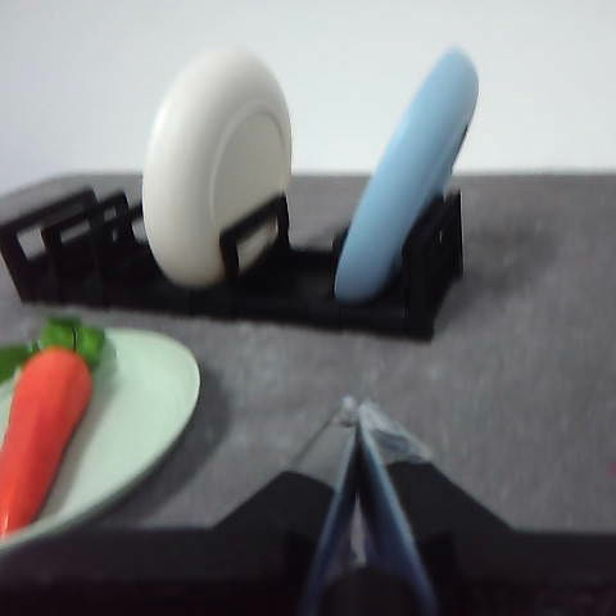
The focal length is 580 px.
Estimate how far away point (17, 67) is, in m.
0.909
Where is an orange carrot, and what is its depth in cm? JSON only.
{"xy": [54, 388], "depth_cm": 35.1}
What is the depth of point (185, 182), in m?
0.390
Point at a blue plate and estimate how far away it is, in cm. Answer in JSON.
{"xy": [413, 172], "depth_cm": 34.2}
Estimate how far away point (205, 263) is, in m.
0.443
